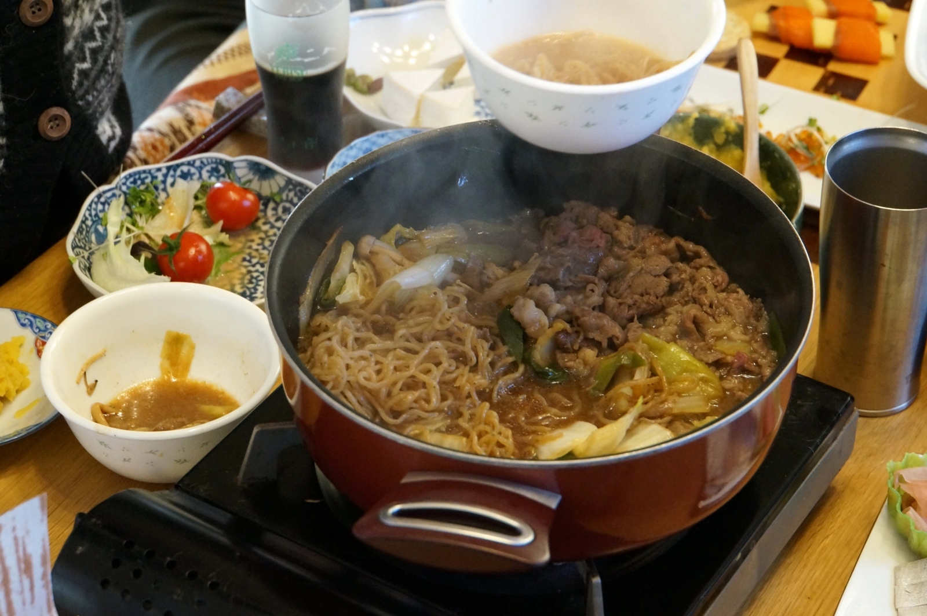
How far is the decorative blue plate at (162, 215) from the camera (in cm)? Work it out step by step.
Edges: (67, 252), (314, 186)
Real size ≈ 15.6 cm
Apparent size = √((314 - 67)² + (252 - 186)²) = 256 px
Focal length ≈ 2190 px
Distance from the camera = focal length × real size / apparent size = 2190 × 15.6 / 256 = 133.5 cm
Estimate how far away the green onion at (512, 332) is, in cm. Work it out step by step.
Edges: (497, 317), (523, 356)
Real size ≈ 2.4 cm
Apparent size = √((523 - 497)² + (356 - 317)²) = 47 px
Distance from the camera = focal length × real size / apparent size = 2190 × 2.4 / 47 = 111.8 cm
